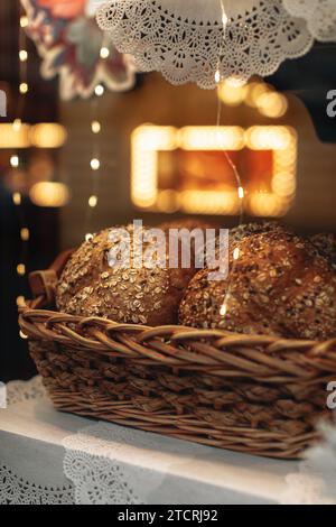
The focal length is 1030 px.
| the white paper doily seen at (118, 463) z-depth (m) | 1.22 |
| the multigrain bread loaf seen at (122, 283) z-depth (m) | 1.31 |
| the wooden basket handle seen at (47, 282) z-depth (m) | 1.43 |
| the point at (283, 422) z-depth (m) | 1.18 |
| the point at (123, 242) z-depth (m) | 1.36 |
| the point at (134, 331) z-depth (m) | 1.23 |
